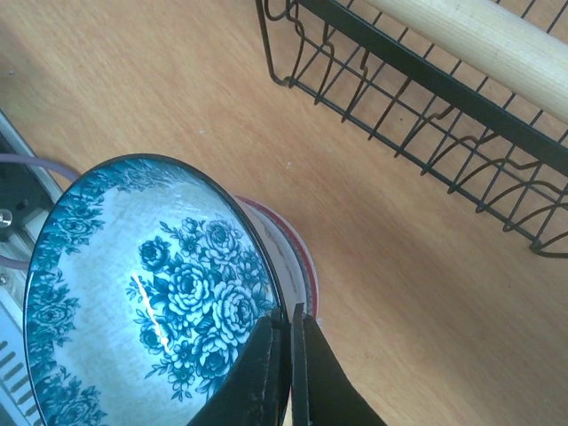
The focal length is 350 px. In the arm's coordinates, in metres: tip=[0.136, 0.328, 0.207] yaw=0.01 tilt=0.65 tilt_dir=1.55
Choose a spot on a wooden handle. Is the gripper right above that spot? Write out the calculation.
Wooden handle: at (501, 44)
Going straight down, the gripper lands at: (283, 334)
Offset right in the picture ≈ 0.072 m
Offset up in the picture ≈ 0.089 m
Picture right, in the arm's axes = (cos(yaw), sin(yaw)) = (cos(0.01), sin(0.01)) = (1.000, 0.010)
Picture up, in the arm's axes = (-sin(yaw), cos(yaw)) = (-0.010, 1.000)
Move = offset right × picture right + offset up × picture up = 0.072 × (1.000, 0.010) + 0.089 × (-0.010, 1.000) = (0.071, 0.090) m
Goal = tip + move = (0.136, 0.328) + (0.071, 0.090) = (0.207, 0.418) m
Length of the move = √(0.071² + 0.090²) = 0.115 m
Lined up (within 0.02 m)? 0.115 ≥ 0.02, so no
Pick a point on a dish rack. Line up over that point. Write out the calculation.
Dish rack: at (472, 135)
Going straight down, the gripper lands at: (283, 334)
Offset right in the picture ≈ 0.171 m
Offset up in the picture ≈ 0.139 m
Picture right, in the arm's axes = (cos(yaw), sin(yaw)) = (cos(0.01), sin(0.01)) = (1.000, 0.010)
Picture up, in the arm's axes = (-sin(yaw), cos(yaw)) = (-0.010, 1.000)
Move = offset right × picture right + offset up × picture up = 0.171 × (1.000, 0.010) + 0.139 × (-0.010, 1.000) = (0.170, 0.141) m
Goal = tip + move = (0.136, 0.328) + (0.170, 0.141) = (0.306, 0.469) m
Length of the move = √(0.170² + 0.141²) = 0.221 m
Lined up to begin with (within 0.02 m)? 0.221 ≥ 0.02, so no
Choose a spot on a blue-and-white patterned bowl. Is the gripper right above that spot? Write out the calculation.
Blue-and-white patterned bowl: at (153, 280)
Going straight down, the gripper lands at: (283, 334)
Offset right in the picture ≈ -0.059 m
Offset up in the picture ≈ 0.014 m
Picture right, in the arm's axes = (cos(yaw), sin(yaw)) = (cos(0.01), sin(0.01)) = (1.000, 0.010)
Picture up, in the arm's axes = (-sin(yaw), cos(yaw)) = (-0.010, 1.000)
Move = offset right × picture right + offset up × picture up = -0.059 × (1.000, 0.010) + 0.014 × (-0.010, 1.000) = (-0.059, 0.013) m
Goal = tip + move = (0.136, 0.328) + (-0.059, 0.013) = (0.077, 0.341) m
Length of the move = √((-0.059)² + 0.013²) = 0.060 m
Lined up (within 0.02 m)? 0.060 ≥ 0.02, so no
